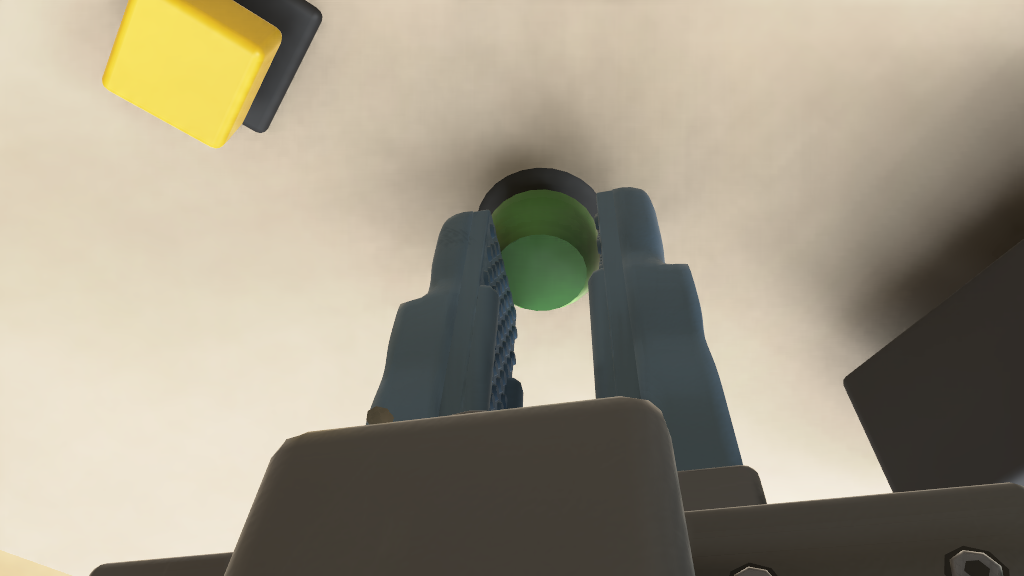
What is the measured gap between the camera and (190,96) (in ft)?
0.453

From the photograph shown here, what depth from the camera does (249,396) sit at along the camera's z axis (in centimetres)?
21.4

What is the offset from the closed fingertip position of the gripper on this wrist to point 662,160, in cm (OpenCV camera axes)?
(2.5, -2.2, 0.7)

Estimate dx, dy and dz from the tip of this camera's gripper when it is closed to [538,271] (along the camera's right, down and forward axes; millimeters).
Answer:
(-3, 3, 2)

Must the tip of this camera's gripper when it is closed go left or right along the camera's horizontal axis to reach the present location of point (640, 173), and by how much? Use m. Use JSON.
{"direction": "right", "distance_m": 0.020}

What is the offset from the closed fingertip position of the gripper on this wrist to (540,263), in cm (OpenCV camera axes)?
(-0.3, 0.1, 0.1)

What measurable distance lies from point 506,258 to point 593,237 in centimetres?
1.9

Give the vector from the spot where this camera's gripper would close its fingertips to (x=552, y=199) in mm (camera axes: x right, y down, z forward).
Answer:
(0, -12, 3)

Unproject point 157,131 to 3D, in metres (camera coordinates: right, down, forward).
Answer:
(-0.079, -0.035, 0.167)

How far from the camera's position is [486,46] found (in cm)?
15.2

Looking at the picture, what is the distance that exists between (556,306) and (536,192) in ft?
0.084

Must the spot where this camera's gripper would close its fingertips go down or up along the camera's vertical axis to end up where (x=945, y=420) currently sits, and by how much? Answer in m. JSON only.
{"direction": "down", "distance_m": 0.033}

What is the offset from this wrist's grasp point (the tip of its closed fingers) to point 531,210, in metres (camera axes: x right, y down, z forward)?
(-0.005, -0.010, -0.001)

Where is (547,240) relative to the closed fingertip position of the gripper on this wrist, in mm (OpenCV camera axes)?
(-1, -3, -2)

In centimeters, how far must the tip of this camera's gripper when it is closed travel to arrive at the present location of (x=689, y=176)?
3.7

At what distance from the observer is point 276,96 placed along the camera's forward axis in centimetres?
15.9

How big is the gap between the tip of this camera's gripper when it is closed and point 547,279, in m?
0.006

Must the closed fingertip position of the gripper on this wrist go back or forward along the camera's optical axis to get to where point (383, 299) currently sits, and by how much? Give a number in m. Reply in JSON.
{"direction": "forward", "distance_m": 0.033}

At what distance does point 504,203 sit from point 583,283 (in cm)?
2.5

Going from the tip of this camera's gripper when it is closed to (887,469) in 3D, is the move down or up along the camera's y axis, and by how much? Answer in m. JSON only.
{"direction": "down", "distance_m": 0.044}
